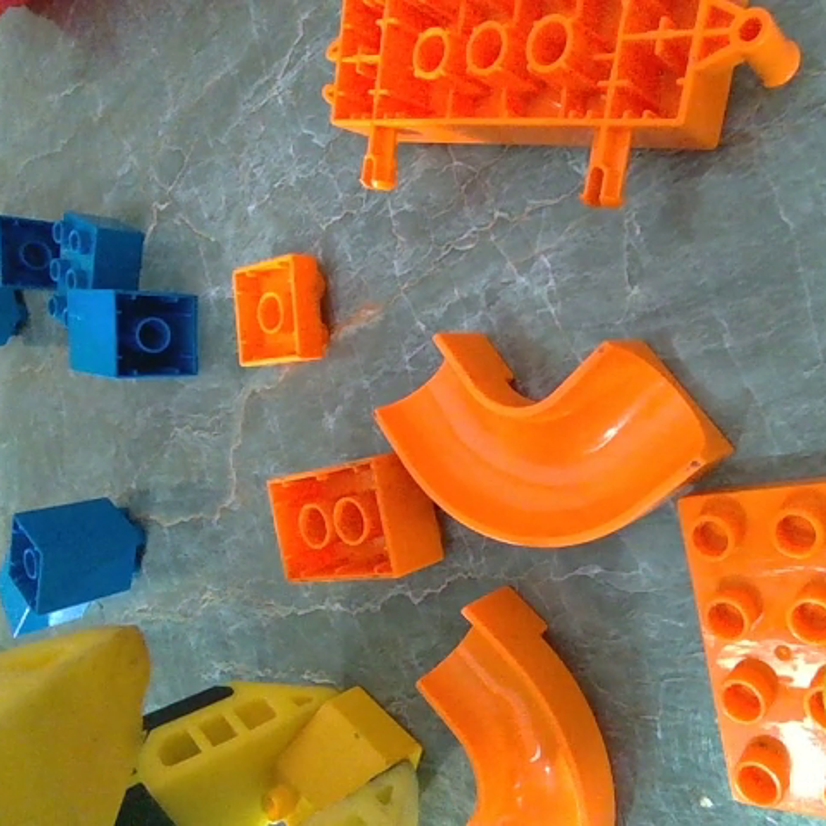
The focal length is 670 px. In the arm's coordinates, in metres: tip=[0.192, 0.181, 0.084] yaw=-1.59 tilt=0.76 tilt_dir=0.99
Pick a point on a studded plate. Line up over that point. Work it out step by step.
Studded plate: at (782, 603)
Where the gripper would land: (689, 548)
Gap right in the picture ≈ 0.022 m
Gap up in the picture ≈ -0.005 m
Picture right, in the arm's axes = (cos(yaw), sin(yaw)) = (cos(-1.59), sin(-1.59)) = (-0.019, -1.000)
Picture up, in the arm's axes = (-sin(yaw), cos(yaw)) = (1.000, -0.019)
Move = gap right × picture right + gap up × picture up = 0.022 × (-0.019, -1.000) + (-0.005) × (1.000, -0.019) = (-0.005, -0.022) m
New position = tip + move = (0.192, 0.181) + (-0.005, -0.022) = (0.187, 0.159) m
Distance to move = √((-0.005)² + (-0.022)²) = 0.023 m
Lined up before moving (within 0.02 m)? 0.023 ≥ 0.02, so no
